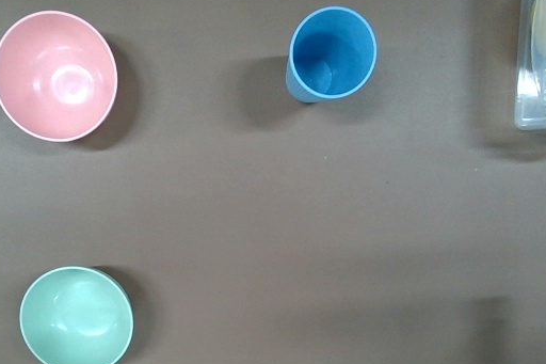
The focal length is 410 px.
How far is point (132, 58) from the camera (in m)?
0.489
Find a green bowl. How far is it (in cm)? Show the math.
Position in the image: (76, 310)
Endpoints: (20, 321), (132, 321)
Size in the image = 132 - 20 = 112 px
Physical size ≈ 13.4 cm
Distance from the camera = focal length * physical size / size in the image = 410 * 13.4 / 112 = 49.1 cm
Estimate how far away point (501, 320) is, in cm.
54.0
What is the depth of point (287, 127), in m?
0.501
